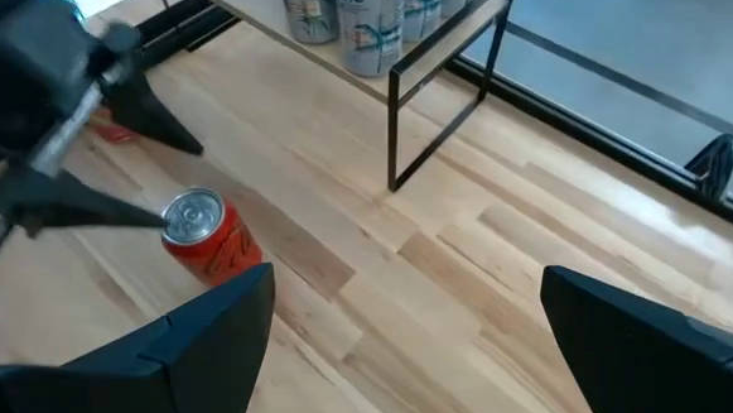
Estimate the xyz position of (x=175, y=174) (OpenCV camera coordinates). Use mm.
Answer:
(-237, -39, 517)

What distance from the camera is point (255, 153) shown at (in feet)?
1.74

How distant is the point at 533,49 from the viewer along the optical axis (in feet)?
6.19

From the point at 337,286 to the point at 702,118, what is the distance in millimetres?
1973

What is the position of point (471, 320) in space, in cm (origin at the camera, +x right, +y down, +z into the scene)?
(10.6, 11.5, 40.8)

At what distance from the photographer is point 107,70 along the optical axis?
301mm

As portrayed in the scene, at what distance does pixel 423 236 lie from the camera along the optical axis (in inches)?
18.07

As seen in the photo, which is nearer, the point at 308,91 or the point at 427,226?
the point at 427,226

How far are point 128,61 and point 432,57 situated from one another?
0.802 feet

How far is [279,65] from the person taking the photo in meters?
0.62

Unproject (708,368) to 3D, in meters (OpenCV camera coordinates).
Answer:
(0.051, 0.024, 0.059)

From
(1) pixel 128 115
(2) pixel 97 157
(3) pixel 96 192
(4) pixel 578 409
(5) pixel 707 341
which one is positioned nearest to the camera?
(5) pixel 707 341

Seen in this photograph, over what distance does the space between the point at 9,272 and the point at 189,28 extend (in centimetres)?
41.6

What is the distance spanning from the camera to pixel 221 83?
59.9cm

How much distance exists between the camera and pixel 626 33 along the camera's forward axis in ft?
6.33

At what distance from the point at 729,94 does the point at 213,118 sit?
2.15 metres

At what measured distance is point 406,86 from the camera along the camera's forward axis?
0.36 metres

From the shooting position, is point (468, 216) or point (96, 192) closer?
point (96, 192)

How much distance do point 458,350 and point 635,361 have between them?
13.45 inches

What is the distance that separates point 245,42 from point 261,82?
0.10 m

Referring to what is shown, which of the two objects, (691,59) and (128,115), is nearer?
(128,115)

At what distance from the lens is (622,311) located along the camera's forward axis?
7.6 centimetres

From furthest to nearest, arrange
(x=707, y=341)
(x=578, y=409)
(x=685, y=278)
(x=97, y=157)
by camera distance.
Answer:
(x=97, y=157) → (x=685, y=278) → (x=578, y=409) → (x=707, y=341)
